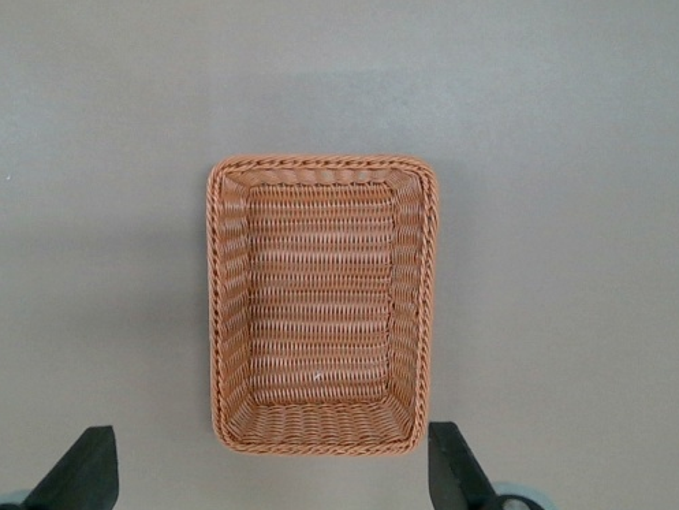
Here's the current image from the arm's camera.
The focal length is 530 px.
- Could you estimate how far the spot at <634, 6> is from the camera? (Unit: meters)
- The depth is 0.582 m.
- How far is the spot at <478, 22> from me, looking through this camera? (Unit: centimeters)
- The camera is 57.9 cm from the spot at <478, 22>.
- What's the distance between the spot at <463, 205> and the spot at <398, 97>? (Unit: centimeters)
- I'd say 14.4 cm.
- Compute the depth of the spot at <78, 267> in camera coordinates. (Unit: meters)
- The spot at <78, 267> sits about 0.609 m away.
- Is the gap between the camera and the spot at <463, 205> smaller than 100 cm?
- Yes.
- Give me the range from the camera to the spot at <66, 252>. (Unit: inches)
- Roughly 23.8 in.
